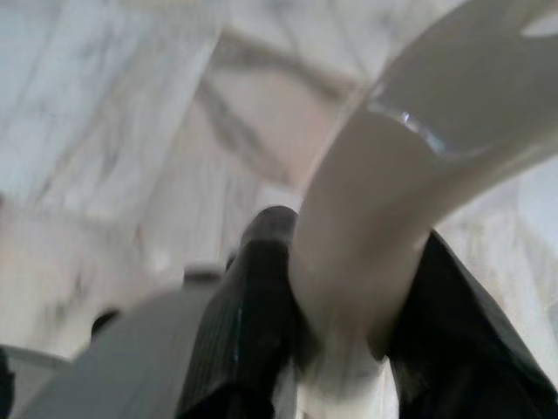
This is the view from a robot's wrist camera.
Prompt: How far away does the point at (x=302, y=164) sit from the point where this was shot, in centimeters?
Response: 65.5 cm.

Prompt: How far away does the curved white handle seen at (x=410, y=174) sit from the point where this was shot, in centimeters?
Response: 7.3 cm.

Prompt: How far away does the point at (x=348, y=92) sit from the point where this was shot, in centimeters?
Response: 66.8 cm.

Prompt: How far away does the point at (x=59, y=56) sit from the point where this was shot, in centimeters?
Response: 68.3 cm.

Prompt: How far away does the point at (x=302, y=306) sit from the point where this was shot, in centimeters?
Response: 6.4 cm.

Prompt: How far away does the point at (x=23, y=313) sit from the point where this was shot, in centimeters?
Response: 64.3 cm.

